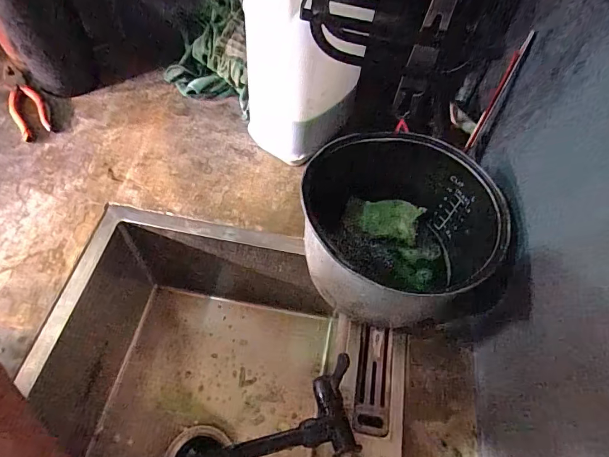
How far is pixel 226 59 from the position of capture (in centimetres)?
64.5

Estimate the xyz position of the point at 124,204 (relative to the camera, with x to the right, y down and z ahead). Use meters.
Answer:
(-0.268, -0.035, 0.592)

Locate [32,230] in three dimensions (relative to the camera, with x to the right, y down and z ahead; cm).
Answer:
(-38.0, 0.3, 55.7)

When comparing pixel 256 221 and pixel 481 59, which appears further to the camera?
pixel 481 59

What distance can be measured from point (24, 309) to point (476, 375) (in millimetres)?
570

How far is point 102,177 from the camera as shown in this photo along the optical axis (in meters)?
0.615

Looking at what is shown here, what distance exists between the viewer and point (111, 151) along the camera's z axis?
2.108 feet

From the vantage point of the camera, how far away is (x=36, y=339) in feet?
1.589

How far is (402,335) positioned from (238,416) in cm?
31.3

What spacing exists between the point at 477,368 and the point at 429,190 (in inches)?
9.35

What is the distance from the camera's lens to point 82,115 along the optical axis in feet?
2.227

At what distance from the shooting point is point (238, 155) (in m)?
0.663

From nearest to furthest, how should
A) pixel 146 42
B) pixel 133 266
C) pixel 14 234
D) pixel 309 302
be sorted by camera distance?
1. pixel 14 234
2. pixel 133 266
3. pixel 309 302
4. pixel 146 42

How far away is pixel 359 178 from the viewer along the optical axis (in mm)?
553

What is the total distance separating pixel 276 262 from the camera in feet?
1.965

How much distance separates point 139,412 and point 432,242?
0.523 metres

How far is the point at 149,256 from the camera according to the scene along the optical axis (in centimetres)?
64.7

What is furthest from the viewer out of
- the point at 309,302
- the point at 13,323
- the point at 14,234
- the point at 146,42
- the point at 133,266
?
the point at 146,42

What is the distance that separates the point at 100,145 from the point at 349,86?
0.413 meters

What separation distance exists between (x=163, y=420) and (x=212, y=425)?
0.076 m

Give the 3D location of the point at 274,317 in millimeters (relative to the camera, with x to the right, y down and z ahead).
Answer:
(-54, 163, 725)

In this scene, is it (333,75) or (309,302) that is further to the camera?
(309,302)
